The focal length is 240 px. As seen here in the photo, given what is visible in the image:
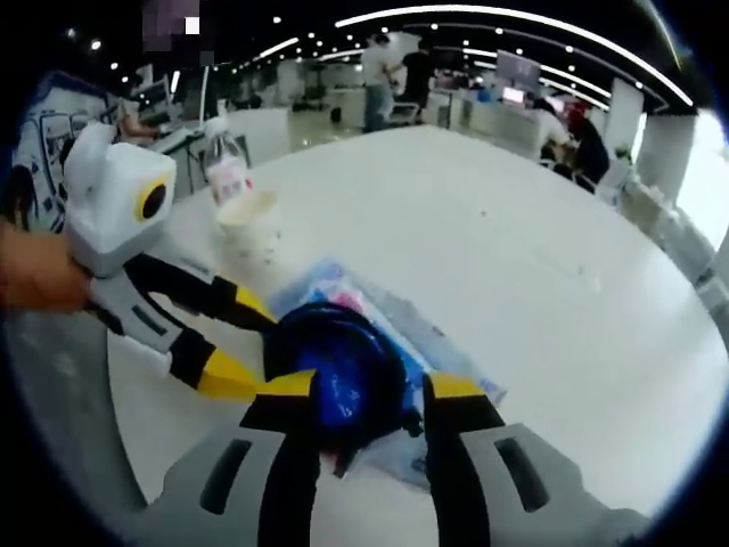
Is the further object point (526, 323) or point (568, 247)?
point (568, 247)

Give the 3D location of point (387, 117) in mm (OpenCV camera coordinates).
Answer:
(222, -1775, 2437)

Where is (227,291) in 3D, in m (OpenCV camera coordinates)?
(-0.108, 0.017, 0.162)

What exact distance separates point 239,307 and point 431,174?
0.46 metres

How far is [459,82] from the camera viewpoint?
243.3 centimetres

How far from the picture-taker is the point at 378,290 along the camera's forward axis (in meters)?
0.24

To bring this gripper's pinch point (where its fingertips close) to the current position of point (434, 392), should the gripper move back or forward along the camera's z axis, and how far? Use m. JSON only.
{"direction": "back", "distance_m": 0.041}

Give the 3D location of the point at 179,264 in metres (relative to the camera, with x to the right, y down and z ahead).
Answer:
(-0.140, -0.003, 0.139)

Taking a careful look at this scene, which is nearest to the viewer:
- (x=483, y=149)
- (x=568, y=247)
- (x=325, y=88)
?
(x=568, y=247)

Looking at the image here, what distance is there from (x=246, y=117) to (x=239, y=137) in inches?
9.55

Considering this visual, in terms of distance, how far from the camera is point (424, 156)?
0.57 metres

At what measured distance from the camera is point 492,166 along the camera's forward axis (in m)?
0.56

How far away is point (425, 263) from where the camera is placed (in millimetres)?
283

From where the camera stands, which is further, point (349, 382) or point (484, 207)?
point (484, 207)

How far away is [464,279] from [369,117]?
11.172 ft

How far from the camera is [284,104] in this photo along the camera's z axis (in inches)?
161.64

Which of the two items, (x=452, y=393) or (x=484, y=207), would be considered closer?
(x=452, y=393)

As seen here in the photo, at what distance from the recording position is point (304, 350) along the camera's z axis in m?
0.17

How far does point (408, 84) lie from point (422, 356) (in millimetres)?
3093

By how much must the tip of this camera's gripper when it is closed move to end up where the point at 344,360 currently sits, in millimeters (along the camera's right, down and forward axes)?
(-28, 7, 30)

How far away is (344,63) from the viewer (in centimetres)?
361.3

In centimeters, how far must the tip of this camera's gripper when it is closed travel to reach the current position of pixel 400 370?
1.9

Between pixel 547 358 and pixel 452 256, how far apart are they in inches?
6.66

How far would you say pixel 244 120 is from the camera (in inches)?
58.37

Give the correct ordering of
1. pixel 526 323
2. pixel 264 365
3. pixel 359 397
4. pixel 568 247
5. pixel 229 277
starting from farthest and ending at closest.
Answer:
pixel 568 247 > pixel 229 277 > pixel 526 323 > pixel 264 365 > pixel 359 397

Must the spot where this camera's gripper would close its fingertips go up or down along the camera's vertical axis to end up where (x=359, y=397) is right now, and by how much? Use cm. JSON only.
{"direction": "down", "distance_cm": 2.8}

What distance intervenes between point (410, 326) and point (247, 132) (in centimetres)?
196.0
